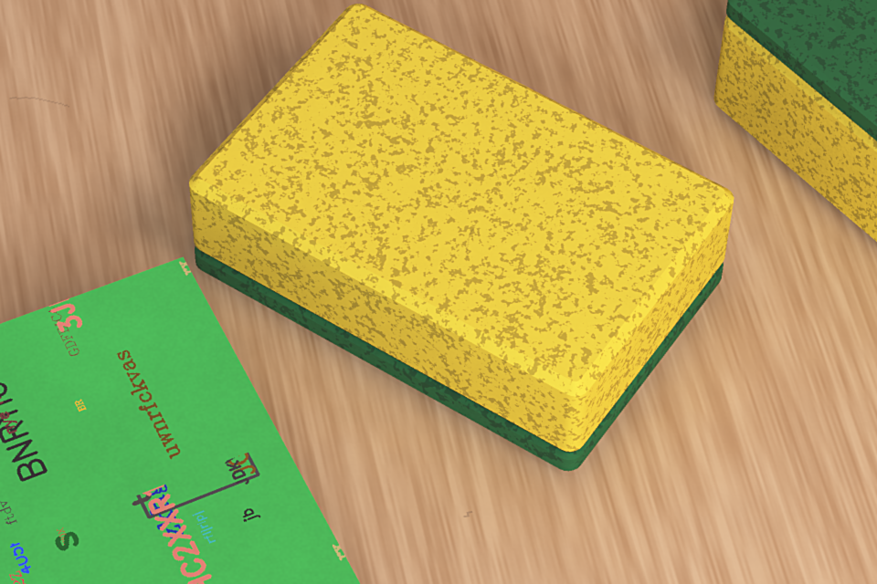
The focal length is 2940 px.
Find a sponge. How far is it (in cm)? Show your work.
Position in the image: (461, 233)
Edges: (251, 111), (671, 344)
Span in the image = sqrt((671 - 251)^2 + (344 - 111)^2) = 480 px
Real span: about 9.7 cm
Distance from the camera = focal length * real span / span in the image = 2940 * 9.7 / 480 = 59.4 cm
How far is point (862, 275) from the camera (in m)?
0.61
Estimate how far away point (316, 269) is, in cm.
58.0
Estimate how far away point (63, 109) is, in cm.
63.4
